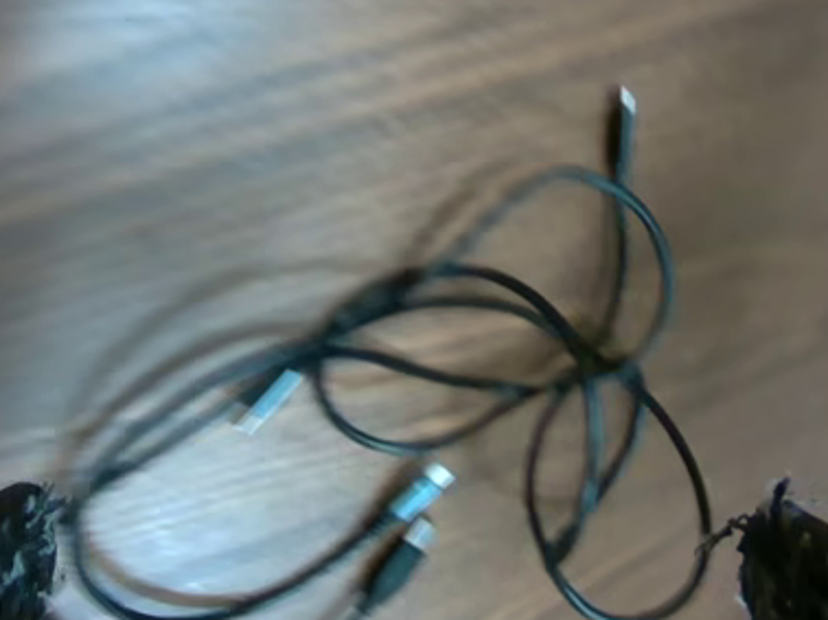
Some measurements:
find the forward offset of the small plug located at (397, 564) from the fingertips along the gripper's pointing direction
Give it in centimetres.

About 15.6 cm.

